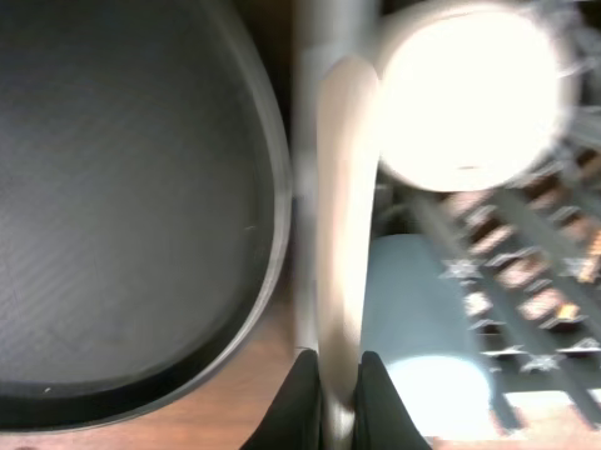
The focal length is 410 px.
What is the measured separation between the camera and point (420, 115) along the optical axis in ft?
0.381

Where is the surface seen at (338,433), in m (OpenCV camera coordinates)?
(0.008, 0.041, 0.080)

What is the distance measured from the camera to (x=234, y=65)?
0.671ft

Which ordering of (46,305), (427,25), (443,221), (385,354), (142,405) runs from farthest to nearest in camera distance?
(142,405) > (46,305) > (443,221) > (385,354) > (427,25)

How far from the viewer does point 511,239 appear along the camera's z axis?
0.252 meters

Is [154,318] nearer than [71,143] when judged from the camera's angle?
No

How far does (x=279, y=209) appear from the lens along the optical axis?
0.239 metres

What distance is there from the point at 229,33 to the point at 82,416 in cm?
27.8

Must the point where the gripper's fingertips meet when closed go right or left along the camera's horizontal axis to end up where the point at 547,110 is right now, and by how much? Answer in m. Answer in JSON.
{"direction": "right", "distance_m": 0.065}

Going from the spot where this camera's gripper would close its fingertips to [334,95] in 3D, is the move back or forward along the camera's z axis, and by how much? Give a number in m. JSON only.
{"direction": "back", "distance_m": 0.035}

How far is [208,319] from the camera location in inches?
10.83

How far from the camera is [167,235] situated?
247 mm

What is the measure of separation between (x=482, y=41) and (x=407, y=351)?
0.122 metres

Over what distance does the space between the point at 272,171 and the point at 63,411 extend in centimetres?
23.6

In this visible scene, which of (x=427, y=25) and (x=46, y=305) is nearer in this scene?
(x=427, y=25)

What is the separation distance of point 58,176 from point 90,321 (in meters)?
0.101

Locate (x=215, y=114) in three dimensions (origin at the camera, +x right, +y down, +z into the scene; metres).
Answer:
(-0.043, -0.058, 0.215)

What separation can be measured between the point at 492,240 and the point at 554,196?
44 millimetres

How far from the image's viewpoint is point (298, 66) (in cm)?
20.1

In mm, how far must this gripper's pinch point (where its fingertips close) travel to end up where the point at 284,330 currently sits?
199

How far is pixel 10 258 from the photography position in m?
0.252

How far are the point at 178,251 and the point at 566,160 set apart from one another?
23.7cm

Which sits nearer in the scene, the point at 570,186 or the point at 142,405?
the point at 570,186

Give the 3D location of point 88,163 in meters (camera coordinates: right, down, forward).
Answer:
(-0.114, -0.033, 0.227)

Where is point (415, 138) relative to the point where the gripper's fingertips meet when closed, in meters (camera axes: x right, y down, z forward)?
(0.028, -0.061, 0.024)

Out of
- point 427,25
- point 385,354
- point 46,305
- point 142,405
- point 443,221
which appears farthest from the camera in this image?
point 142,405

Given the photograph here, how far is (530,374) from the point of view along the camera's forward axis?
0.297m
